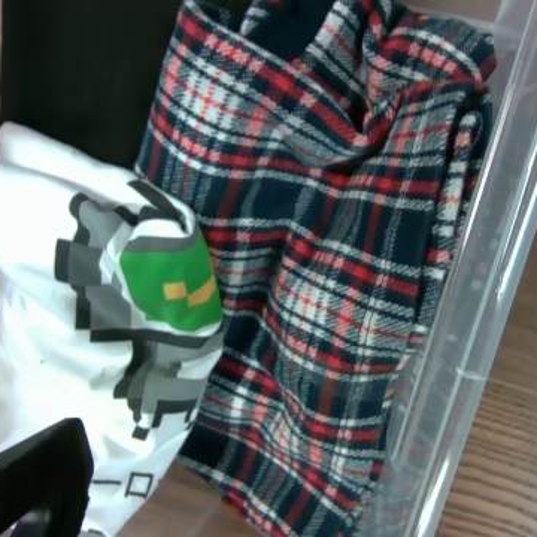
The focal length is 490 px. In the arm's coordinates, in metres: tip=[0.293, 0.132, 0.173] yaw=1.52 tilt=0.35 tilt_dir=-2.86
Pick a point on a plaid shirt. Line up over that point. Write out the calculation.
Plaid shirt: at (316, 146)
Going straight down, the gripper lands at: (364, 332)
Gap right in the image ≈ -0.021 m
Gap up in the image ≈ 0.074 m
Image right, in the arm's axes = (cos(yaw), sin(yaw)) = (cos(1.52), sin(1.52)) = (0.051, 0.999)
Image up, in the arm's axes = (-sin(yaw), cos(yaw)) = (-0.999, 0.051)
Move = gap right × image right + gap up × image up = -0.021 × (0.051, 0.999) + 0.074 × (-0.999, 0.051) = (-0.075, -0.017) m
Target = tip + move = (0.293, 0.132) + (-0.075, -0.017) = (0.218, 0.115) m
Distance to move = √((-0.075)² + (-0.017)²) = 0.077 m
Lined up to begin with (within 0.02 m)? 0.077 ≥ 0.02, so no
